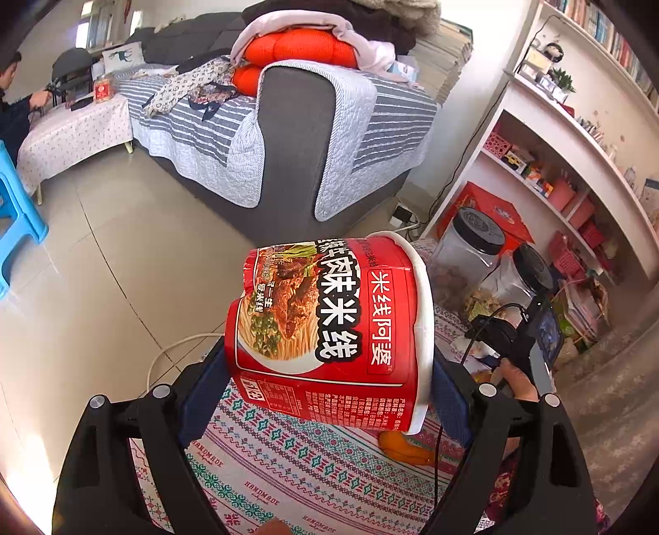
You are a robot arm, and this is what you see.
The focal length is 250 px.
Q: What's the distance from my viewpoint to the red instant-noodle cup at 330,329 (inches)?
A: 3.8 in
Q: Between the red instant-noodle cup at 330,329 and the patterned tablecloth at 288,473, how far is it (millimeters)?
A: 219 mm
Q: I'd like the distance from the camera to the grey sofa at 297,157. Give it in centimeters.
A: 43.5 cm
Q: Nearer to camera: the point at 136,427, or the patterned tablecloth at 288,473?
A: The point at 136,427
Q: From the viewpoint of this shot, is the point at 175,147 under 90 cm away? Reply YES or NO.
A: YES
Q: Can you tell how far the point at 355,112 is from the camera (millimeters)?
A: 366 mm
